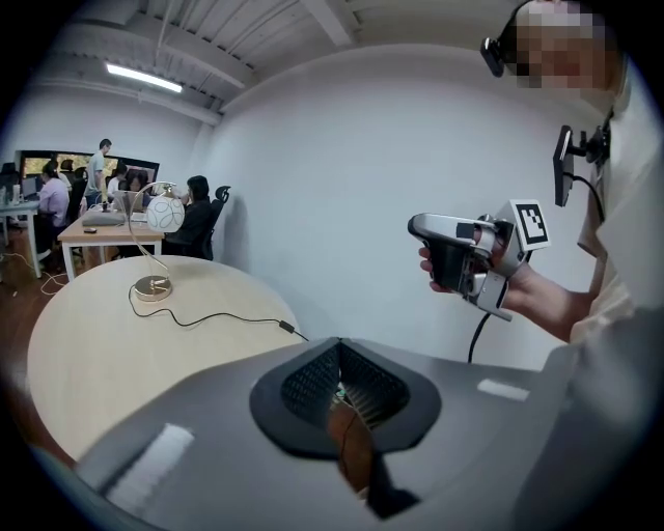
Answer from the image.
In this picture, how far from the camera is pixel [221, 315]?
About 44.8 centimeters.
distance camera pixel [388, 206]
About 79.4 centimeters.
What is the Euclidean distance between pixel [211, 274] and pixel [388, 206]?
About 96.2 centimeters.
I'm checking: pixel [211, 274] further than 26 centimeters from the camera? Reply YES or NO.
YES.
